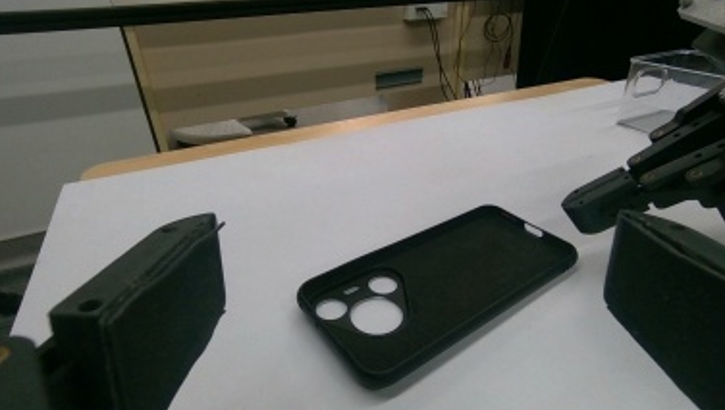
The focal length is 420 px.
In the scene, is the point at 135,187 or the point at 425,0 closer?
the point at 135,187

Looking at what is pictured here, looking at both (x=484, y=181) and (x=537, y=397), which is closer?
(x=537, y=397)

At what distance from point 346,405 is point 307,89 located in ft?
4.711

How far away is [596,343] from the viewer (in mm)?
208

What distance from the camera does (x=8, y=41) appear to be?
1.090m

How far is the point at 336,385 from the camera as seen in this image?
0.194 metres

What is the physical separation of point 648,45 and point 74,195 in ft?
5.139

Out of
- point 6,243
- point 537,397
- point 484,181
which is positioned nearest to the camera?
point 537,397

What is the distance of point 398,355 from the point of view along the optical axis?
0.207 metres

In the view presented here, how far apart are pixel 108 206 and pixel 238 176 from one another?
0.107 m

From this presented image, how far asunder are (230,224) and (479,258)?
0.184 m

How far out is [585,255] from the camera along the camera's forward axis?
270 millimetres

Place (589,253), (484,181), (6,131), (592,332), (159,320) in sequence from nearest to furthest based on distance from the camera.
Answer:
(159,320) < (592,332) < (589,253) < (484,181) < (6,131)

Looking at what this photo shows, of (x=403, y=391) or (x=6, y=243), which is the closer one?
(x=403, y=391)

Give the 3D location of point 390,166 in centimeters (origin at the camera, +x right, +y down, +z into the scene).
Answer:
(2.7, -3.7, 39.8)

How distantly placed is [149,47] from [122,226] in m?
1.143

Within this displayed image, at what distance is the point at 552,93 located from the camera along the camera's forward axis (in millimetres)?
636

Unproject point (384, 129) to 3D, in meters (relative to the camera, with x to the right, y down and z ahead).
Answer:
(0.026, -0.087, 0.483)

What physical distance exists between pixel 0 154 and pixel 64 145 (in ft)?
0.502

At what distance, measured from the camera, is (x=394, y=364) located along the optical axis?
0.667 ft

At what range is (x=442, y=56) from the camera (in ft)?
5.500

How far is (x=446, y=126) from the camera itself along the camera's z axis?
19.25 inches

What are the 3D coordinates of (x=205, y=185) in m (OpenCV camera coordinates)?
(-0.140, -0.017, 0.375)
